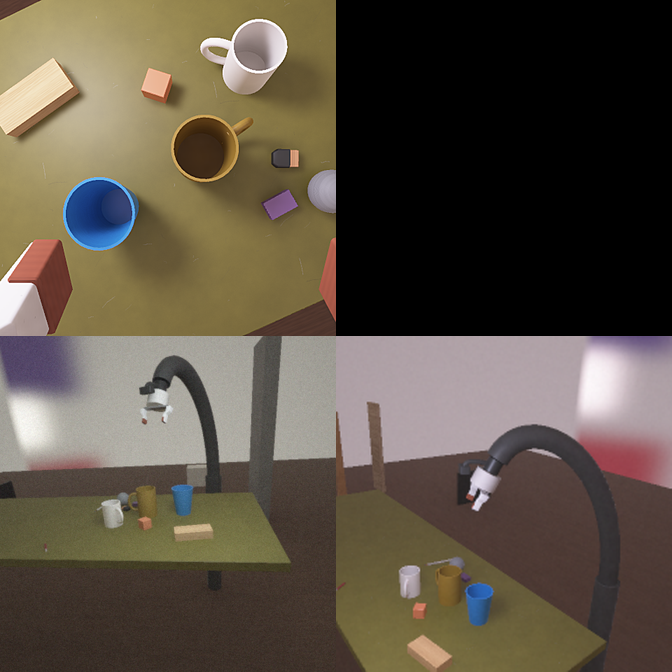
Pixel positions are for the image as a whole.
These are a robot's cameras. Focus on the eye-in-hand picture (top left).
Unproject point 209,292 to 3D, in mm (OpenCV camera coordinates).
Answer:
(59, 177, 423)

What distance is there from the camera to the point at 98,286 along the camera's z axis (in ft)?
1.423

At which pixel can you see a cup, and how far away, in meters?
(99, 213), 0.426 meters

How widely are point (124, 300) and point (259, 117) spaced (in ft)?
1.073

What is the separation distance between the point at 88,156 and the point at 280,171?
279mm

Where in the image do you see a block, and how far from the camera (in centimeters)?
(279,204), 40.9 centimeters

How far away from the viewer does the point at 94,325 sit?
0.431 meters

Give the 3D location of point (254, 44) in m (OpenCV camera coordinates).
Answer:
(0.119, -0.170, 0.410)

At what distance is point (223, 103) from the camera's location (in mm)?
436

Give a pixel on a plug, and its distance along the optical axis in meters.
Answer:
[284,158], 0.410 meters

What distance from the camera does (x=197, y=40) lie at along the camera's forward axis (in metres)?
0.443

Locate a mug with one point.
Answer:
[206, 147]

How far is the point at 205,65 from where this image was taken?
44.0 centimetres

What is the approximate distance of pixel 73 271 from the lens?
437mm

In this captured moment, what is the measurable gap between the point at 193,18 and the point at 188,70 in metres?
0.080

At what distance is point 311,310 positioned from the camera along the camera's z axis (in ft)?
3.611

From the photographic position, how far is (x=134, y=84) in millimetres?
446

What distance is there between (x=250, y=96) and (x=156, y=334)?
0.367 m

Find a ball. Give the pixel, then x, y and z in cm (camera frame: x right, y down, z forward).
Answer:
(331, 191), at (20.3, 2.9, 36.7)
